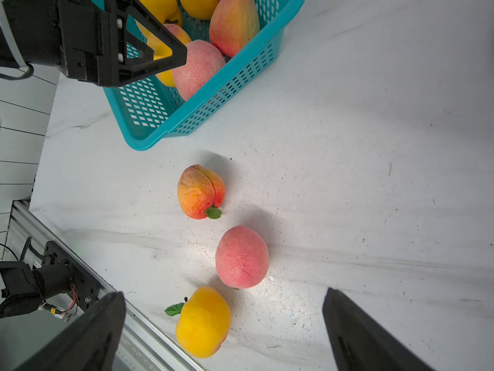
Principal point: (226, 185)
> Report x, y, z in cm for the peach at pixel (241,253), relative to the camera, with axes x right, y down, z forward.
(2.3, 7.7, 25.3)
